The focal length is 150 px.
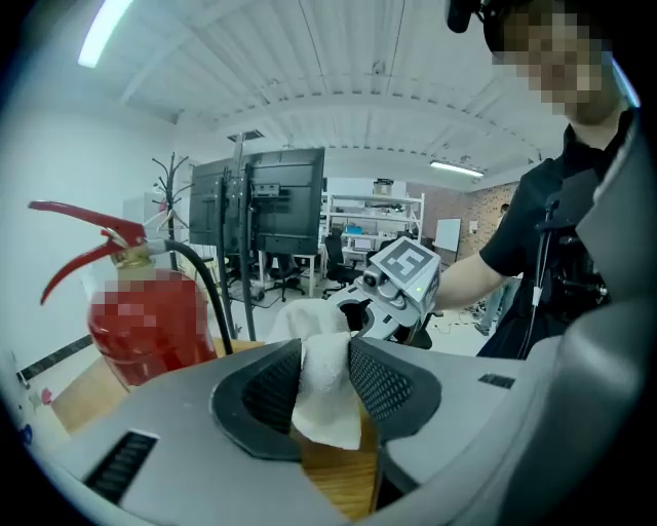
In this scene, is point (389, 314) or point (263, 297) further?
point (263, 297)

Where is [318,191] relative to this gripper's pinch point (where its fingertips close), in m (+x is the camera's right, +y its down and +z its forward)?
(-0.036, -0.463, 0.815)

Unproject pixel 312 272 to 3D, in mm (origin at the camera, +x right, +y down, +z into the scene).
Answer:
(-168, 244, 2402)

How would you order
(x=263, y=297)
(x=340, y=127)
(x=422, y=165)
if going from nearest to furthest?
(x=263, y=297) → (x=340, y=127) → (x=422, y=165)

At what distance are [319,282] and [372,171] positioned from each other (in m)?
2.824

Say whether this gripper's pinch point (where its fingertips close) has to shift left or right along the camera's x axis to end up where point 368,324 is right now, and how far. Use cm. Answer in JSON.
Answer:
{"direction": "right", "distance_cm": 4.6}

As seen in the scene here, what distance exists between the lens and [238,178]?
0.873 m

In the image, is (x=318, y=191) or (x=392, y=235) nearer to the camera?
(x=318, y=191)

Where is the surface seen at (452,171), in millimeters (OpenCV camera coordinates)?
(3162, -2115, 2860)

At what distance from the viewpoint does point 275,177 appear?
36.63 inches

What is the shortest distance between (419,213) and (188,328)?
393.9 centimetres

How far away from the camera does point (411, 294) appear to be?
6.05 inches

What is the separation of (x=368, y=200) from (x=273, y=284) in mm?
2766

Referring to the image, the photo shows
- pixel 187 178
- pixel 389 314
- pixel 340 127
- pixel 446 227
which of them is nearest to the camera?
pixel 389 314

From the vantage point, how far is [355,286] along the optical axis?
226mm

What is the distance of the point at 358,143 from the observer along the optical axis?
8.970 ft

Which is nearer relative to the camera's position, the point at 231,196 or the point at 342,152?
the point at 231,196

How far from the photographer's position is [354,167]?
10.967 feet

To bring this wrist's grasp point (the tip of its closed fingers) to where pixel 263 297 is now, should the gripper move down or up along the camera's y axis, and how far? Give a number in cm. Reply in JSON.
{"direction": "down", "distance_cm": 26.9}

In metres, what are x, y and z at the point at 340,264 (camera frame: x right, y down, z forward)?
(0.246, 0.107, 2.231)

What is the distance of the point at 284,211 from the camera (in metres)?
0.965

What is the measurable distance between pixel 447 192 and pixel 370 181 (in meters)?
2.296

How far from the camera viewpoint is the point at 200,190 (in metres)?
1.020

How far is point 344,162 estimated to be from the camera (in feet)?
10.666

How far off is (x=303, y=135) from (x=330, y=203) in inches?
58.91

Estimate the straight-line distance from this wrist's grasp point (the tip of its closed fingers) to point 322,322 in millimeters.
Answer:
32

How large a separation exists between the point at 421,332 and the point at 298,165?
149.3cm
